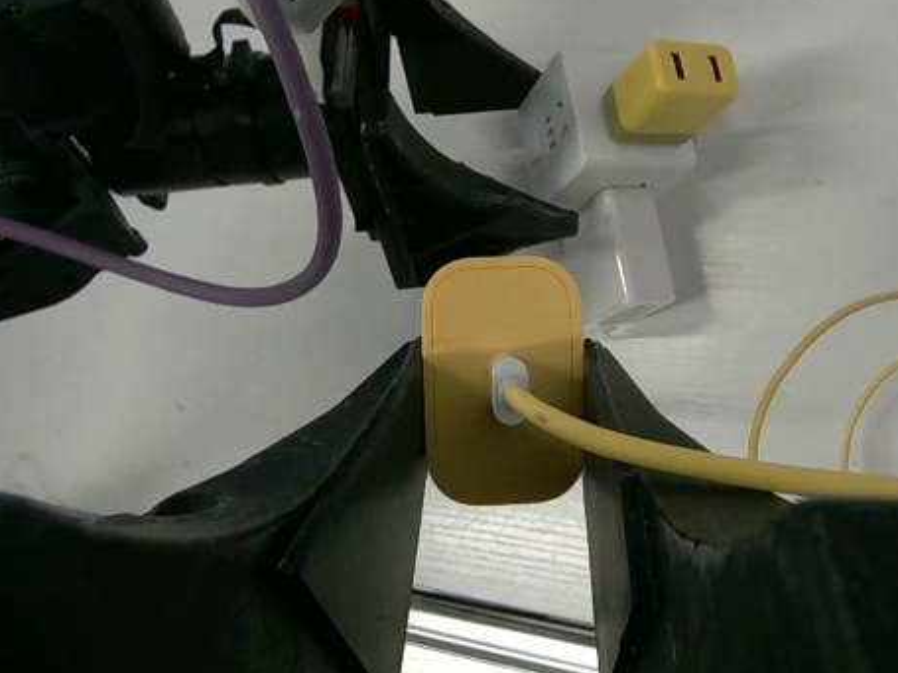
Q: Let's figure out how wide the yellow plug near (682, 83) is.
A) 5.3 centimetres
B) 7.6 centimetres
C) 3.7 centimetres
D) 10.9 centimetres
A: A)
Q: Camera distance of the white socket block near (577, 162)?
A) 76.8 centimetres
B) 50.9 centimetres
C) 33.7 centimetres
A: C)
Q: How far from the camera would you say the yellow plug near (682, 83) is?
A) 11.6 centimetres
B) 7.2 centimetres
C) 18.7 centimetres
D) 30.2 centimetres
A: D)
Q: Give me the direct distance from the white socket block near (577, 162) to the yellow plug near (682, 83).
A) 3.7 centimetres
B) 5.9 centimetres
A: B)
